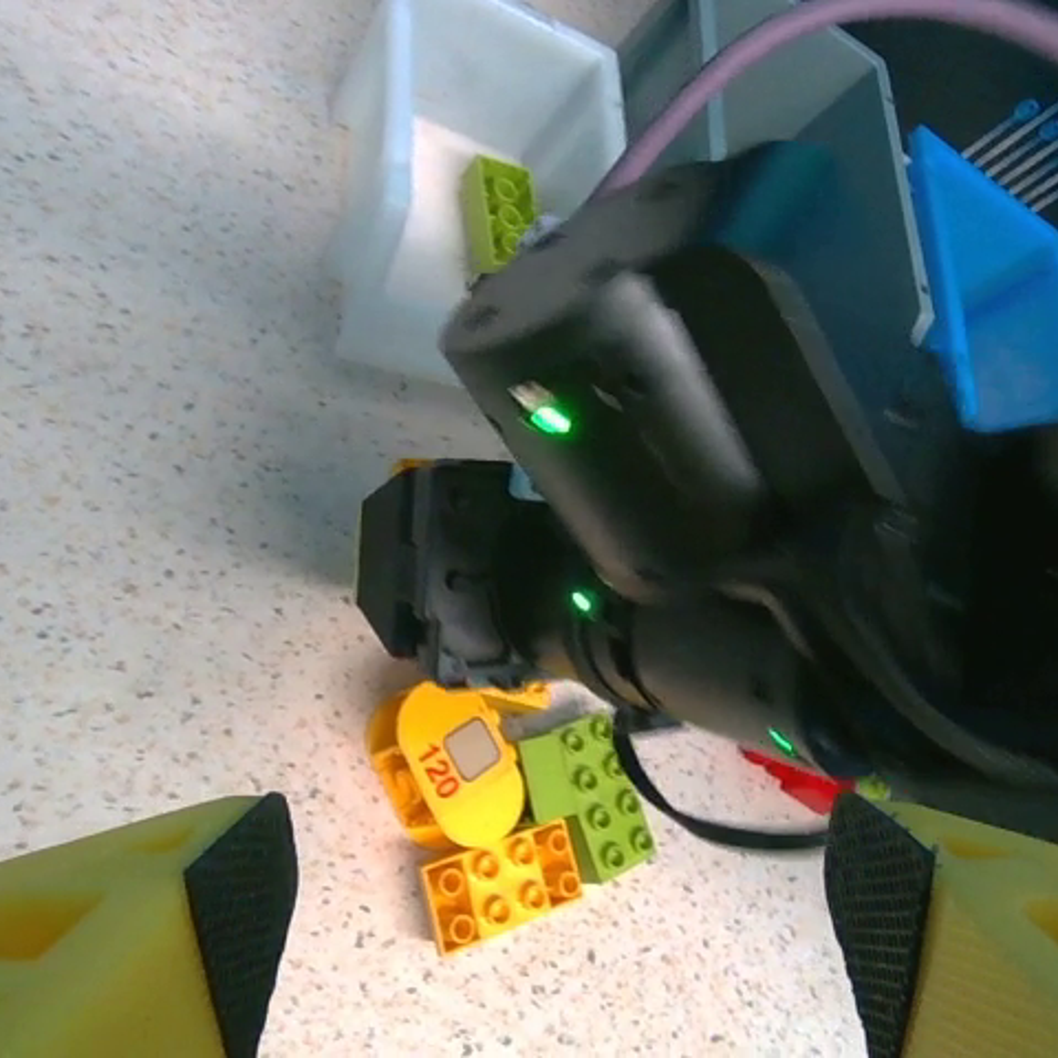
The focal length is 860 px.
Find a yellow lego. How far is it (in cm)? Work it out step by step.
Pixel: (486, 891)
Endpoints: (488, 849), (515, 924)
Size in pixels = √((515 − 488)² + (924 − 849)²) = 80 px
Physical size ≈ 2.9 cm
Distance from the camera = focal length × physical size / size in pixels = 860 × 2.9 / 80 = 31.2 cm
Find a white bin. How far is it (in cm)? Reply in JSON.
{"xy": [450, 82], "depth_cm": 42.6}
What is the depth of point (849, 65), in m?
0.501
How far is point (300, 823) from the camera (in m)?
0.305
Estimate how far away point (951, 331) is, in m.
0.455
